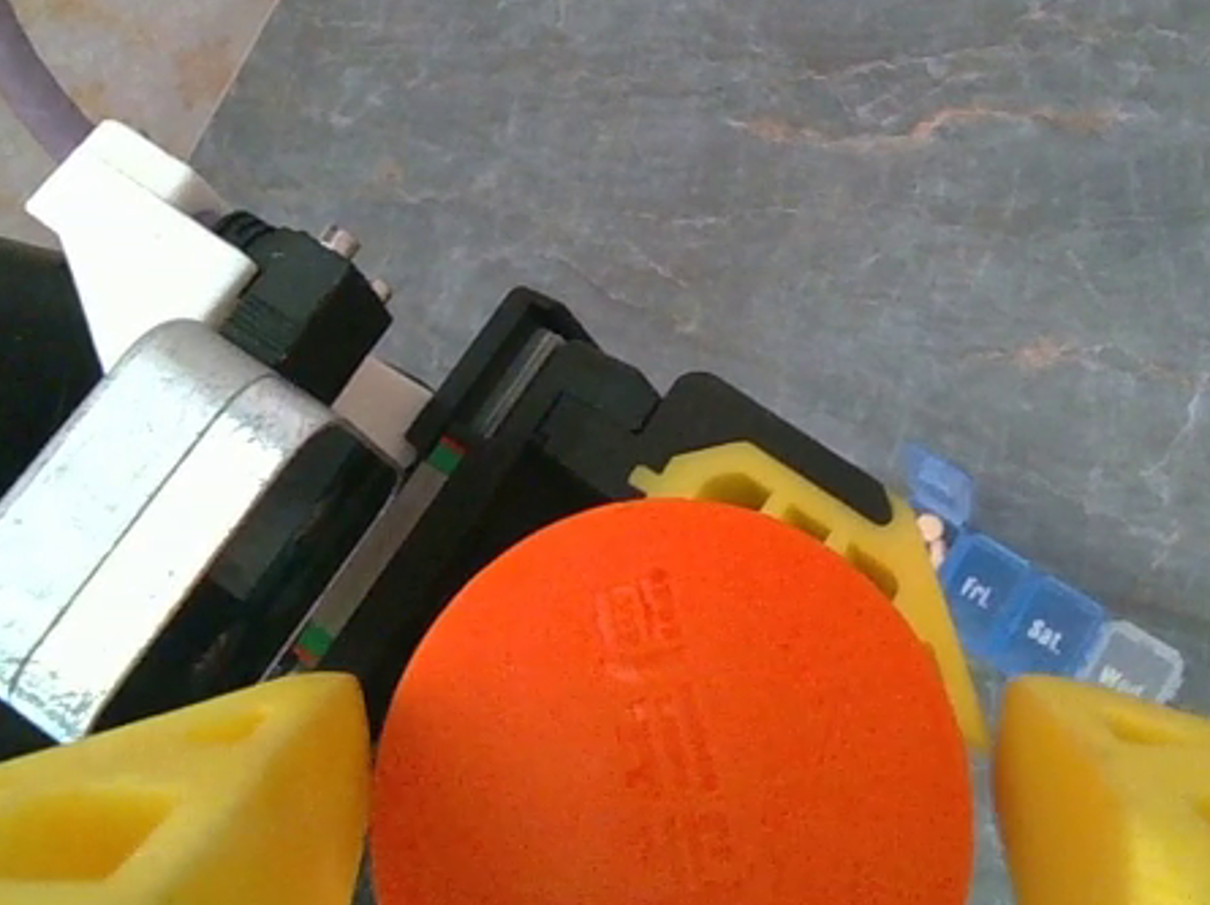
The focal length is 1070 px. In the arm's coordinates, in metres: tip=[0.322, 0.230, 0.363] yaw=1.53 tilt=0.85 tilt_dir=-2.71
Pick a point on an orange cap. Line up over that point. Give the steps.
Orange cap: at (672, 754)
Where the gripper would land: (684, 724)
Error right in the picture ≈ 0.003 m
Error up in the picture ≈ -0.001 m
Picture right, in the arm's axes = (cos(yaw), sin(yaw)) = (cos(1.53), sin(1.53)) = (0.041, 0.999)
Picture up, in the arm's axes = (-sin(yaw), cos(yaw)) = (-0.999, 0.041)
Move = error right × picture right + error up × picture up = 0.003 × (0.041, 0.999) + (-0.001) × (-0.999, 0.041) = (0.001, 0.003) m
Target = tip + move = (0.322, 0.230) + (0.001, 0.003) = (0.323, 0.233) m
Distance to move = √(0.001² + 0.003²) = 0.003 m
Already lined up (within 0.02 m)? 0.003 < 0.02, so yes
